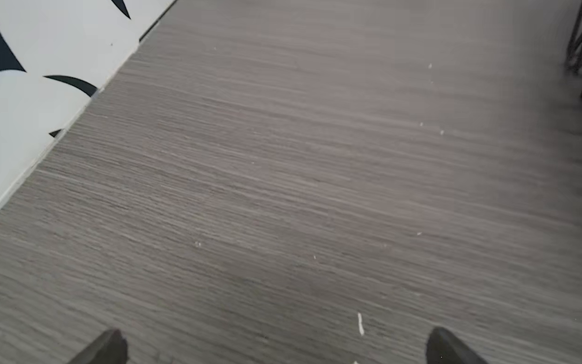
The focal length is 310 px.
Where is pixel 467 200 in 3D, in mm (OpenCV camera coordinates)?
(106, 10, 196)

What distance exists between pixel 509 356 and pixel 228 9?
1.086ft

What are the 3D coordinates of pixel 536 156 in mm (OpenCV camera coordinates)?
(160, -16, 216)

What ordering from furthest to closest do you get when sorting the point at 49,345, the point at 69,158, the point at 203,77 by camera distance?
the point at 203,77 → the point at 69,158 → the point at 49,345

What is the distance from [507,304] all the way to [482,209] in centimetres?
5.2

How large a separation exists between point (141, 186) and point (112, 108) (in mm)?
77

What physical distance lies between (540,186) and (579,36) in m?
0.16

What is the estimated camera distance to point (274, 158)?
21.1cm

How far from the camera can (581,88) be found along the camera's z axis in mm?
251

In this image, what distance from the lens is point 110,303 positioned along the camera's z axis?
155mm

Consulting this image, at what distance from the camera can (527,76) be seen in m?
0.26

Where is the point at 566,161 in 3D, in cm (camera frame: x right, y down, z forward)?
(17.6, -1.3, 21.3)

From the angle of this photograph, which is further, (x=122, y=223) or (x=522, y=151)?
(x=522, y=151)

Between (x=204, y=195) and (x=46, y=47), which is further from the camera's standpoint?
(x=46, y=47)

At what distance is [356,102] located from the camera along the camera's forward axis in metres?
0.24

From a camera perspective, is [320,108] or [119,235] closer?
[119,235]

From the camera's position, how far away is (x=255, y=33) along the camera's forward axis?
11.52 inches

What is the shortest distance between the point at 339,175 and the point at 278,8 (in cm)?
20.5

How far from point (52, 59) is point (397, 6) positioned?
340mm

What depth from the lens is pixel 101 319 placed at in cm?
15.1

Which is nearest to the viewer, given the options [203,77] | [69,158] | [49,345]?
[49,345]

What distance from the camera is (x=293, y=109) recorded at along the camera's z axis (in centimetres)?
23.8

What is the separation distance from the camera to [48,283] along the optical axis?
6.33 inches
